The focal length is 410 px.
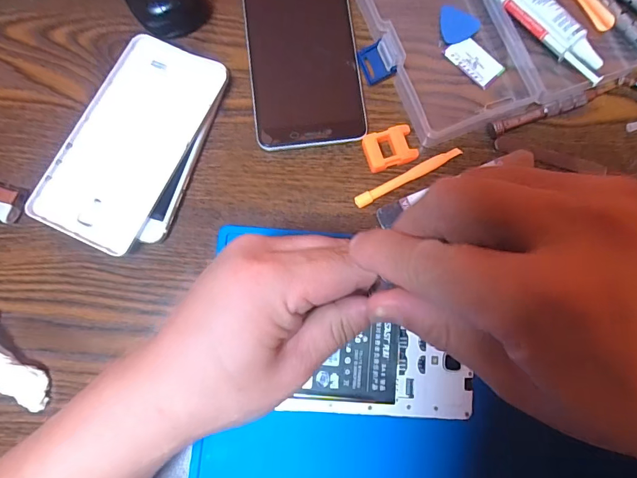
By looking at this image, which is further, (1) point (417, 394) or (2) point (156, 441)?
(1) point (417, 394)

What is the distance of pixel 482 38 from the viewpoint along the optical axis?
30.4cm

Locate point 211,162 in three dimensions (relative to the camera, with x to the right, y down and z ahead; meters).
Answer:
(-0.074, -0.053, 0.293)

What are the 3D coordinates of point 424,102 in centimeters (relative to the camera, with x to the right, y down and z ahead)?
(7.6, -9.8, 29.1)

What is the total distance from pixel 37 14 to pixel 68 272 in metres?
0.196

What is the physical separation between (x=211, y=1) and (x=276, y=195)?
15.7cm

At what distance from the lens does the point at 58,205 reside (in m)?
0.278

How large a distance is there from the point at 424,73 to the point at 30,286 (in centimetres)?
30.5

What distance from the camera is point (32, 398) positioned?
0.860 feet

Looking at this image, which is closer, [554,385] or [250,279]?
[554,385]

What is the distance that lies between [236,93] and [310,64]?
0.057m

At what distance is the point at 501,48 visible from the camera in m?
0.299

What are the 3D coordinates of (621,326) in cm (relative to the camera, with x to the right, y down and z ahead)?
(7.8, 2.2, 10.1)

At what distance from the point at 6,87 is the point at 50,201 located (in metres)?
0.098

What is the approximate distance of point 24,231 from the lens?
28.9cm

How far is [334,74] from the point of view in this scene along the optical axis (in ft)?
0.961

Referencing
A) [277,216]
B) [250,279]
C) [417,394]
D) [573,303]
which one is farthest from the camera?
[277,216]

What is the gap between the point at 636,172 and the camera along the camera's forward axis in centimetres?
27.9

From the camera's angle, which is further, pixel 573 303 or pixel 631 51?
pixel 631 51

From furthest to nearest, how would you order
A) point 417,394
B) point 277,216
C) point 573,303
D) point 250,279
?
1. point 277,216
2. point 417,394
3. point 250,279
4. point 573,303

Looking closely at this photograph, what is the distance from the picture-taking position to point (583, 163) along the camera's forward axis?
0.279m

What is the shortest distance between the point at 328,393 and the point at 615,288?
0.617 feet

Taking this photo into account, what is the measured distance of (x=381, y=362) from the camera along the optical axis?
25.9cm
